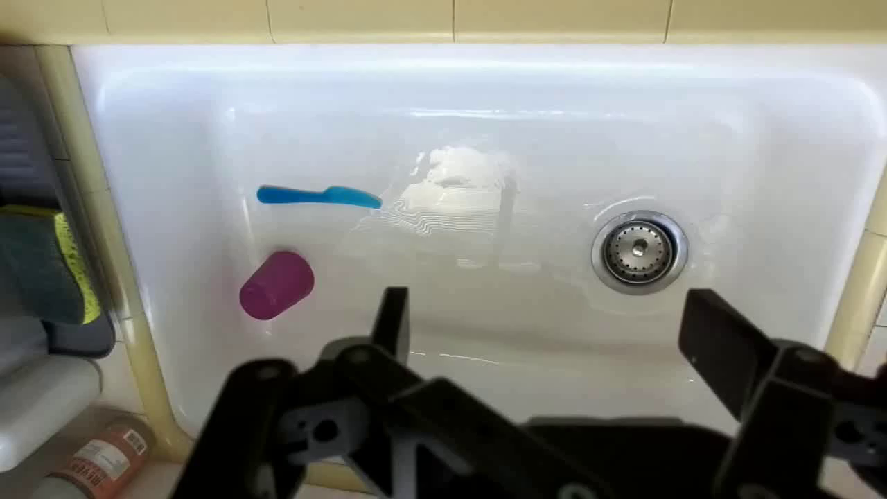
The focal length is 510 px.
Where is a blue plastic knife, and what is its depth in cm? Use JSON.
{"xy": [314, 196], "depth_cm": 66.6}
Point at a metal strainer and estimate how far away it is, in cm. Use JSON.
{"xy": [639, 251], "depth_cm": 61.8}
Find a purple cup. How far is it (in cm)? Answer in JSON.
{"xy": [277, 285], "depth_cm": 65.0}
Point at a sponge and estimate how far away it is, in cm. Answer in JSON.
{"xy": [52, 270], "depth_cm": 50.1}
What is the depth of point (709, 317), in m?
0.142
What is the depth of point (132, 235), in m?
0.572
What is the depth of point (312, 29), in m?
0.408
